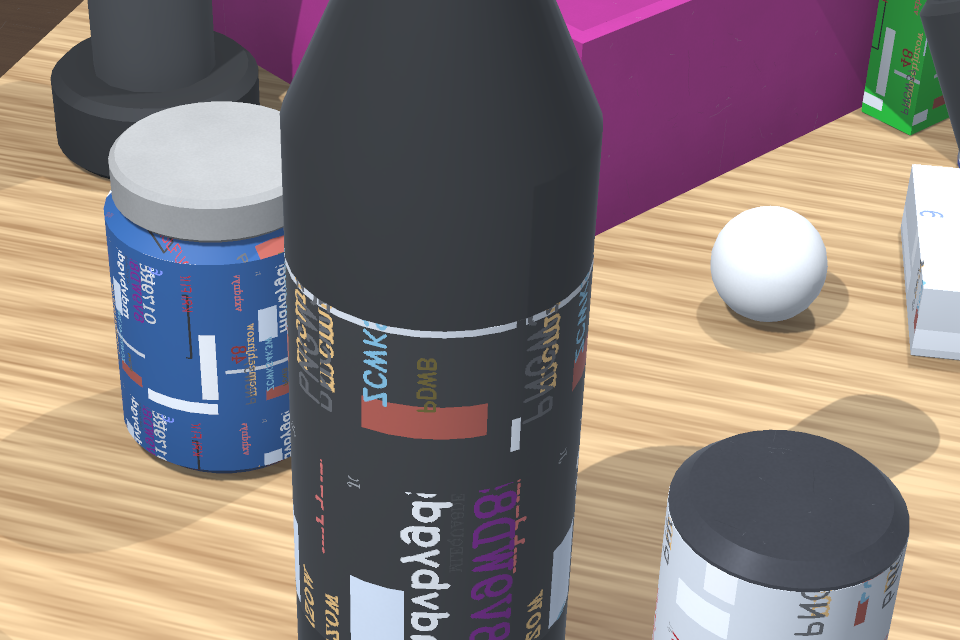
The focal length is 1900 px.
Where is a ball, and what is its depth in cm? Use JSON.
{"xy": [769, 263], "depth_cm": 68.2}
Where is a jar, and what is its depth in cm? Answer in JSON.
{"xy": [201, 285], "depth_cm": 57.8}
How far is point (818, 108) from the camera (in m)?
0.828
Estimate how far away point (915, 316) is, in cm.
69.1
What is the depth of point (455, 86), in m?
0.412
